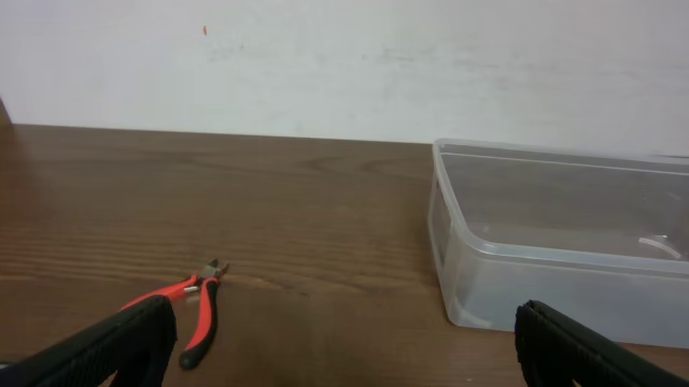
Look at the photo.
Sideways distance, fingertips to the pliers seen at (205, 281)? 12.3 centimeters left.
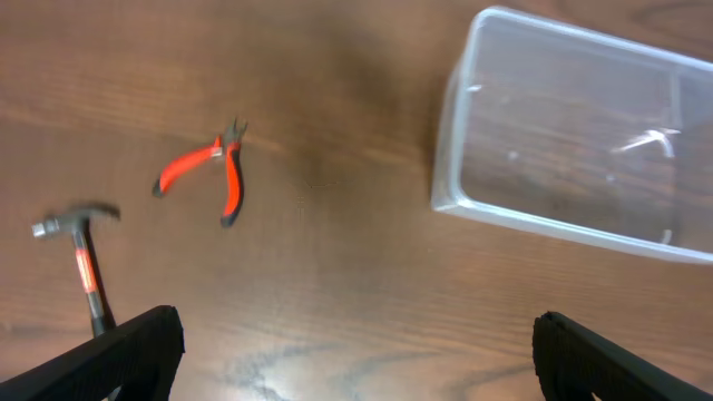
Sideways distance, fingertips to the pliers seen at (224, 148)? 13.7 centimeters left.
